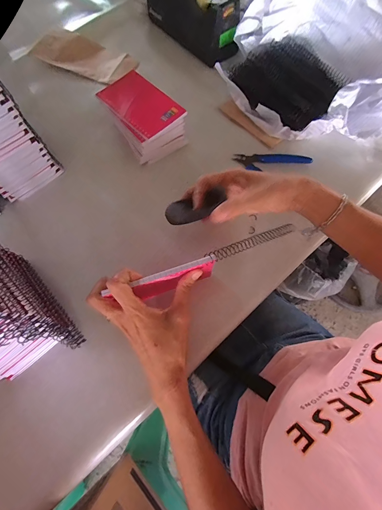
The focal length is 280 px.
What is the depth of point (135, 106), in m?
0.434
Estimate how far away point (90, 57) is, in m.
0.542
